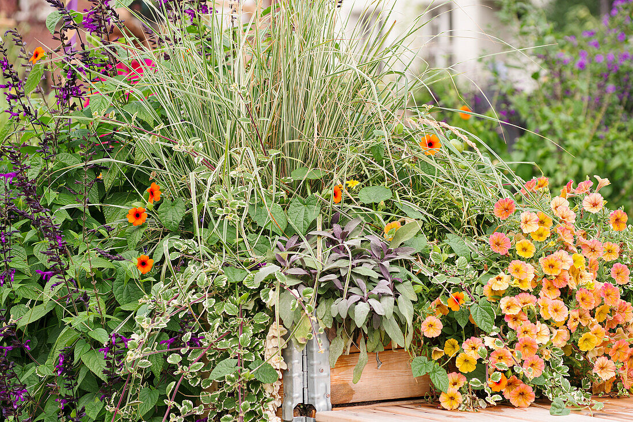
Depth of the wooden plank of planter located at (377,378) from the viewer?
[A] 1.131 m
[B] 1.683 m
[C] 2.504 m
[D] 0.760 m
[A]
